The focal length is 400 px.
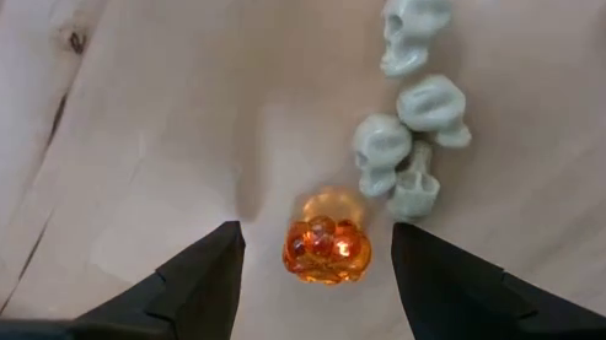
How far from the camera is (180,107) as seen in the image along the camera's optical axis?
0.096 metres

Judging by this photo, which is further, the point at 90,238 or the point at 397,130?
the point at 90,238

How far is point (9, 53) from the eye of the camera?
90mm

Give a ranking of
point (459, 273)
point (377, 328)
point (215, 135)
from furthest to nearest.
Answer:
point (377, 328)
point (215, 135)
point (459, 273)

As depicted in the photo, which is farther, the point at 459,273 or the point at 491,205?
the point at 491,205

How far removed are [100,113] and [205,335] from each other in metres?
0.061

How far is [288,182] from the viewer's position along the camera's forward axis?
0.342 ft

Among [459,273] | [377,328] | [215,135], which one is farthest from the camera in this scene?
[377,328]

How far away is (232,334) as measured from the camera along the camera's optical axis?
5.17 inches

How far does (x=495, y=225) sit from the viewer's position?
4.31 inches

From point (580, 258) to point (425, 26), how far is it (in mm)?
82

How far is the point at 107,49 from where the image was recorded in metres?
0.089

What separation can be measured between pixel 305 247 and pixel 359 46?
51 millimetres

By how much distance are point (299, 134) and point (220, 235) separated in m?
0.031

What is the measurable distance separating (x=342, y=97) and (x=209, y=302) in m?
0.054

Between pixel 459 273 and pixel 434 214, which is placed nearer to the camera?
pixel 459 273

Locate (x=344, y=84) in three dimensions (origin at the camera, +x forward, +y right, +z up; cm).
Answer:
(9.2, 0.9, 2.0)

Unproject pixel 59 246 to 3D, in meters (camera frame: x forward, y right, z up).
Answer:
(0.116, -0.073, -0.023)

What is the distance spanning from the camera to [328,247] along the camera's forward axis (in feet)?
0.338

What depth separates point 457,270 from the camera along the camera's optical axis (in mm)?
77

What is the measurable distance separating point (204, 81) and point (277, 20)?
0.022 meters

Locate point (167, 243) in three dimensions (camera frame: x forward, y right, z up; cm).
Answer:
(11.5, -4.0, -2.2)

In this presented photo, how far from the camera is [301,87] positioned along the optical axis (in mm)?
93
